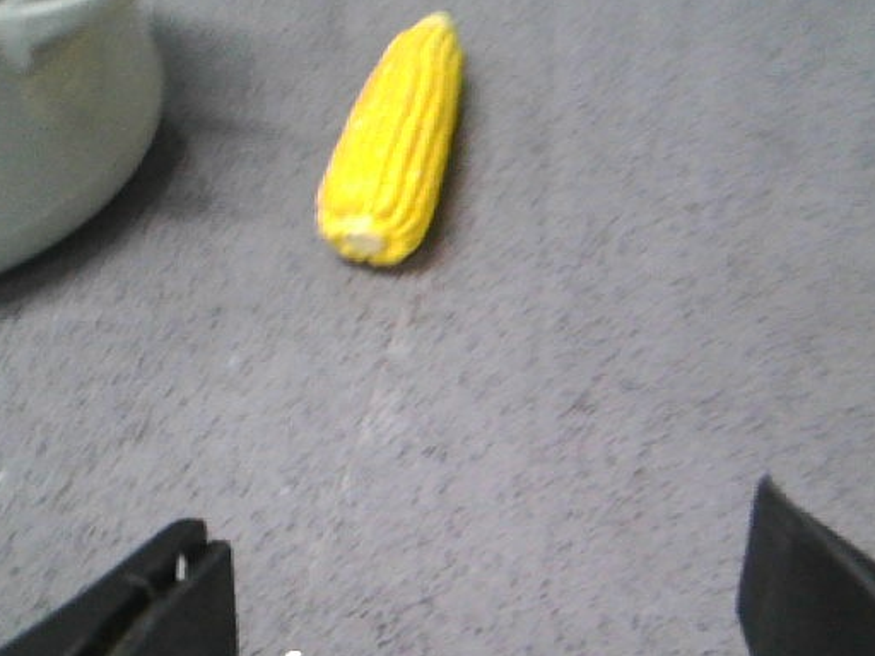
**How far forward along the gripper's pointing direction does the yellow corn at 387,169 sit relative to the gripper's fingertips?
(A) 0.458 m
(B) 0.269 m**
(B)

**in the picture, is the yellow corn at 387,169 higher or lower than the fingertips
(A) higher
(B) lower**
(A)

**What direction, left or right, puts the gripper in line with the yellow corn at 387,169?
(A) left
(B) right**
(A)

